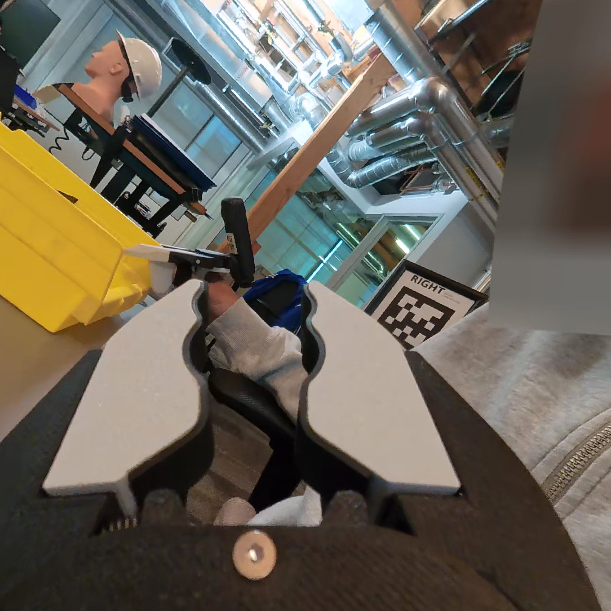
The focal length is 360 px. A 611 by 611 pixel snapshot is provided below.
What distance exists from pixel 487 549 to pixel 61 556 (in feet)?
0.202

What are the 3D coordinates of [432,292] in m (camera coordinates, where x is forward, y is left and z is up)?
(1.009, -0.325, 0.033)

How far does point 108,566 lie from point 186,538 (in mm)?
10

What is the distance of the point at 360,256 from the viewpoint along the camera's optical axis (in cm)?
429.1

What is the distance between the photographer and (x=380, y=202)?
462.2cm

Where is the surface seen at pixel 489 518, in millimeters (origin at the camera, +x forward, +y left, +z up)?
(61, -29, -34)

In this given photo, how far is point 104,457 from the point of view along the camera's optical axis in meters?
0.062

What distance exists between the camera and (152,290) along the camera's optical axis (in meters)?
0.451

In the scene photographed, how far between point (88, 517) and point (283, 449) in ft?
1.442

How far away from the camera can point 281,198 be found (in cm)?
294.3

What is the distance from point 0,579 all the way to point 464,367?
325mm

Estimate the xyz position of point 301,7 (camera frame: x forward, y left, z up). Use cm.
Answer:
(353.9, 6.7, 286.9)

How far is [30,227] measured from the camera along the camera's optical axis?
0.882 feet

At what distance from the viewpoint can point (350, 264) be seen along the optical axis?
14.090ft

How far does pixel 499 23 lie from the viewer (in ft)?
9.183

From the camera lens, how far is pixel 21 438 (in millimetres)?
63
